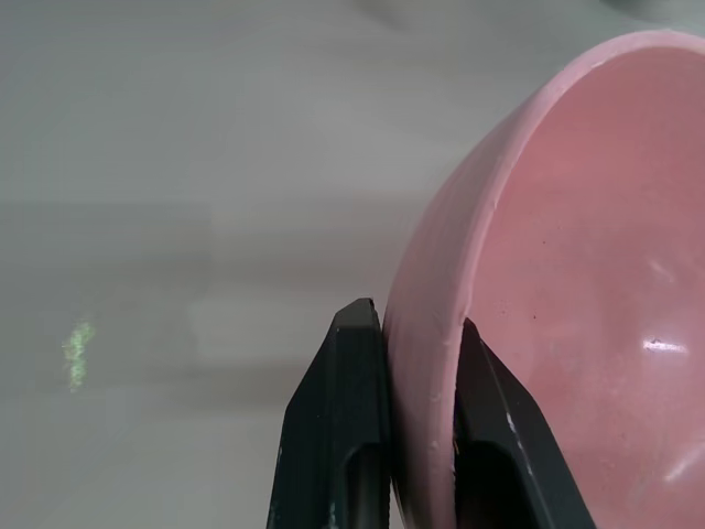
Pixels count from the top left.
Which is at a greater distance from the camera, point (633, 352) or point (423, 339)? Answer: Point (633, 352).
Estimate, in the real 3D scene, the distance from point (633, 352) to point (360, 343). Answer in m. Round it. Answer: 0.12 m.
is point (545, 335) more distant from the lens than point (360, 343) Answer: Yes.
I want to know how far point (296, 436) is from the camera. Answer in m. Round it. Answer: 0.06 m.
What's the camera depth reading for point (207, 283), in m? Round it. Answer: 0.14 m.
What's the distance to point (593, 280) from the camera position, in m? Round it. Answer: 0.14 m.
